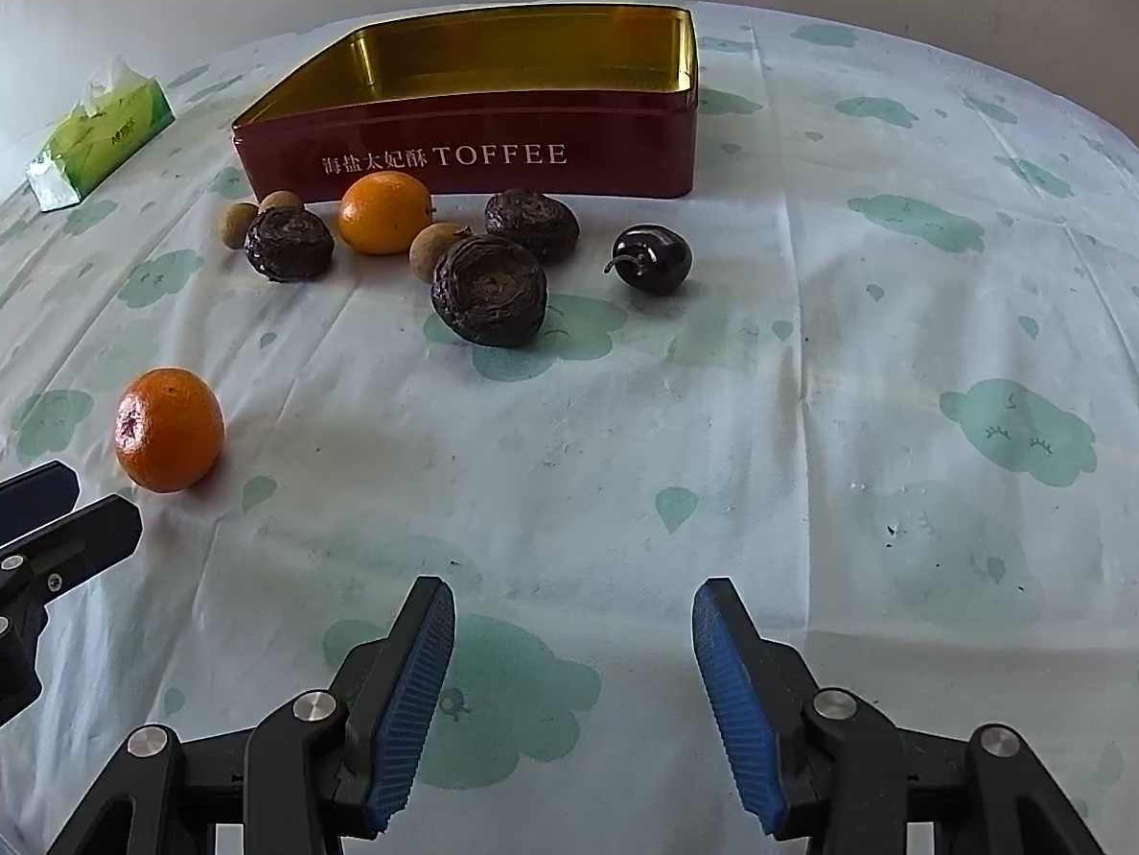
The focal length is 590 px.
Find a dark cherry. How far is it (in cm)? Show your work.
Location: (652, 258)
Endpoints: (616, 239), (686, 276)
Span in the image = sqrt((686 - 616)**2 + (276 - 239)**2) = 79 px
True span ~ 2.8 cm
Distance = focal length * true span / span in the image = 590 * 2.8 / 79 = 20.9 cm
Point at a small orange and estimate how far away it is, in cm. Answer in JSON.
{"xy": [168, 436], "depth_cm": 14.9}
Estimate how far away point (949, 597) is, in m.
0.136
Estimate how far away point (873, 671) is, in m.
0.127
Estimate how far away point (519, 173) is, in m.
0.245
